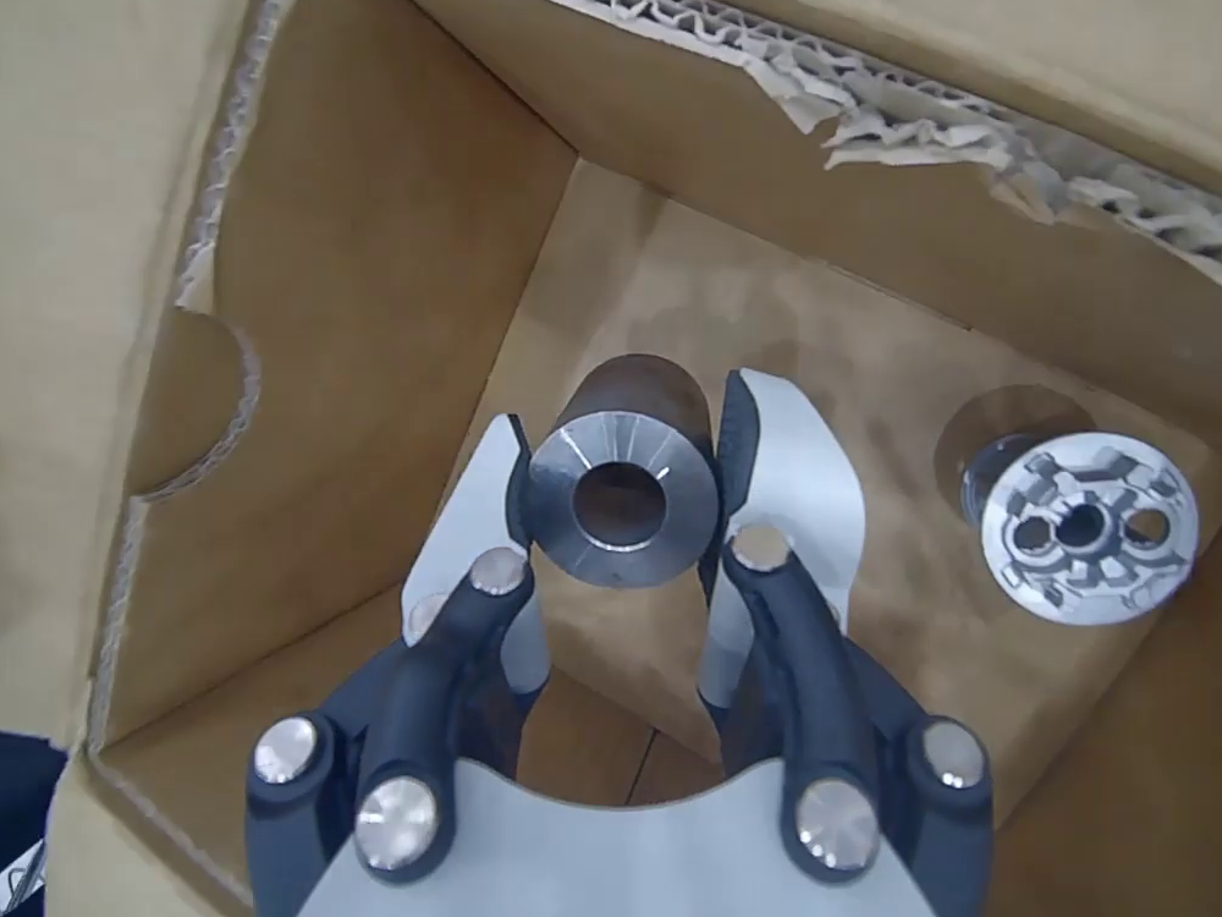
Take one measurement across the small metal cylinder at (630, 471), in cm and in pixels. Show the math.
Actual span ≈ 3.4 cm
Opposite edges: (528, 471), (714, 471)
Span in the image = 714 - 528 = 186 px
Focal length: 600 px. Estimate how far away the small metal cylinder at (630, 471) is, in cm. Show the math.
Distance = focal length * actual span / span in the image = 600 * 3.4 / 186 = 11.0 cm
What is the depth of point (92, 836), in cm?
15.3
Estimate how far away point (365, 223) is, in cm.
16.3
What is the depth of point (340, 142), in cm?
14.3
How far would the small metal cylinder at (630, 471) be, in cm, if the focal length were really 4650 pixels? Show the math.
Distance = focal length * actual span / span in the image = 4650 * 3.4 / 186 = 85.0 cm
